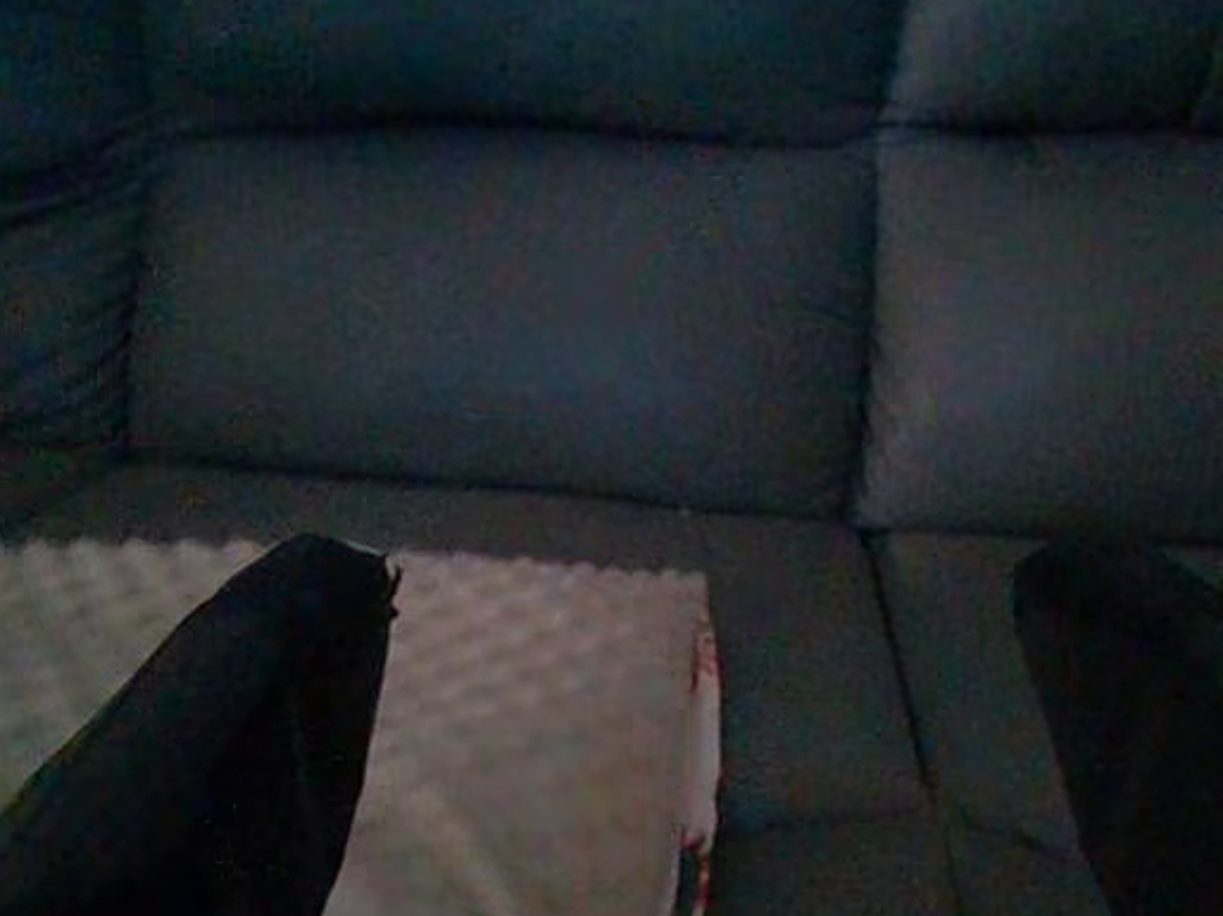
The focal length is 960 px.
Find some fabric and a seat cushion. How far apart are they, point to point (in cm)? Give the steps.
Fabric: pixel (550, 310), depth ~ 62.0 cm
Seat cushion: pixel (814, 726), depth ~ 42.9 cm
Difference across the image ~ 26.3 cm
Depth difference = 62.0 - 42.9 = 19.1 cm
Straight-line distance = sqrt(difference across the image**2 + depth difference**2) = sqrt(26.3**2 + 19.1**2) = 32.5 cm
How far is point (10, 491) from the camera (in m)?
0.604
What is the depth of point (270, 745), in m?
0.069
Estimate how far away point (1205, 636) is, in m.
0.077
